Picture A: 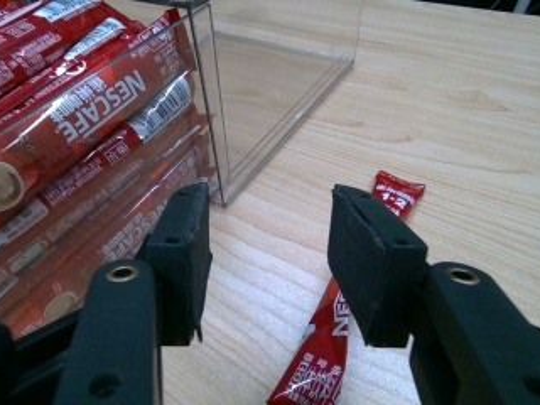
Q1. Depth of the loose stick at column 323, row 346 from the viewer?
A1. 136 millimetres.

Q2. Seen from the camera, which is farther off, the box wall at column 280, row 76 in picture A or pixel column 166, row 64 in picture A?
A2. The box wall at column 280, row 76 in picture A.

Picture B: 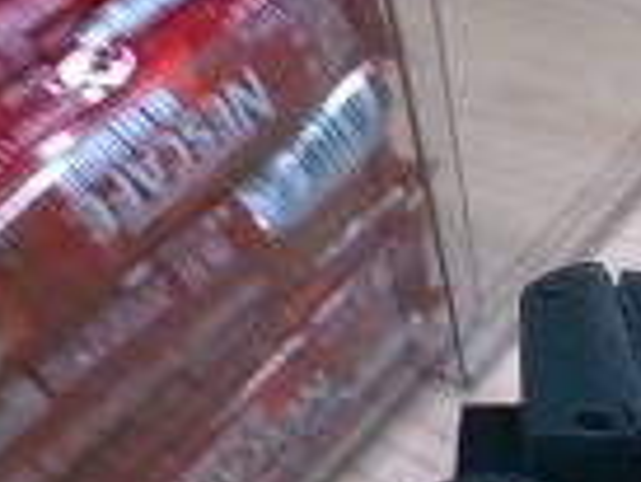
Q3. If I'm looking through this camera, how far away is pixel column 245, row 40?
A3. 170 millimetres.

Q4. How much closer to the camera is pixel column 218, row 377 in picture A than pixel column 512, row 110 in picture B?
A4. 59 millimetres.

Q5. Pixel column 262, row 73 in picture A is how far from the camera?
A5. 300 millimetres.

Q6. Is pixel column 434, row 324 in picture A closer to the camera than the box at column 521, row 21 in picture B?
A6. Yep.

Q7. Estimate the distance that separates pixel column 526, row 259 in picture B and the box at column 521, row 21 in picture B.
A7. 57 millimetres.

